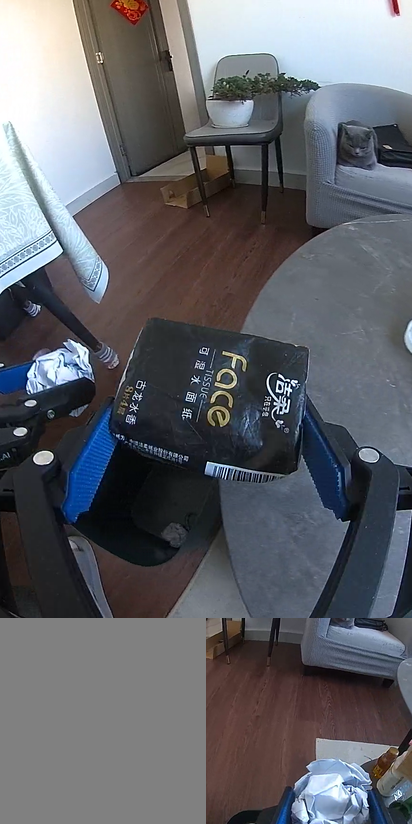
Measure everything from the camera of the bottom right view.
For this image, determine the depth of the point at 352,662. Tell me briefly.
Roughly 107.3 cm.
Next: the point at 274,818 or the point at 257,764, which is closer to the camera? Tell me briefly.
the point at 274,818
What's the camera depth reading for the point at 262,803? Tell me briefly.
60.1 cm.
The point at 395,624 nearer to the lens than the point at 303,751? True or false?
False.
